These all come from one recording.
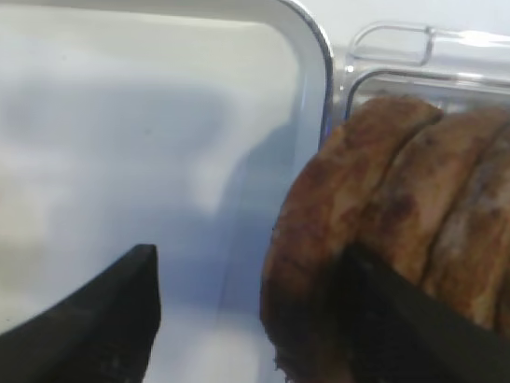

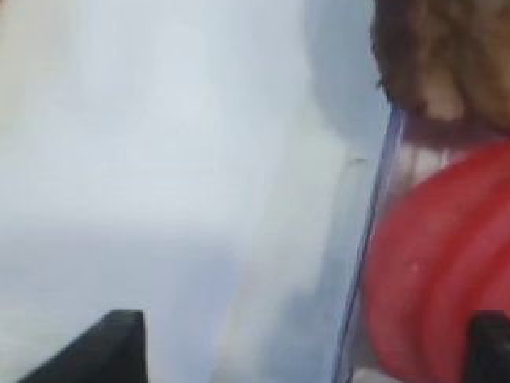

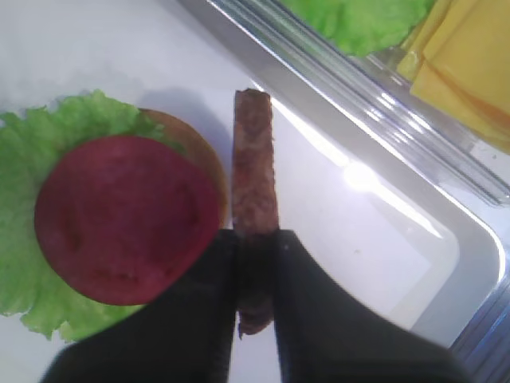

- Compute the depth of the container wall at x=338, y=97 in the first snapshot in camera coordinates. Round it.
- The container wall at x=338, y=97 in the first snapshot sits about 7 inches away.
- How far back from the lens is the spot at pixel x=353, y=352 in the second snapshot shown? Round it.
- 9 inches from the camera.
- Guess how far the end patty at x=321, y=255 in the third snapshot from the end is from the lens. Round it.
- Approximately 4 inches.
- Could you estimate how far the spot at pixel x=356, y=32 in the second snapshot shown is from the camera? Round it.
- The spot at pixel x=356, y=32 in the second snapshot shown sits about 10 inches away.
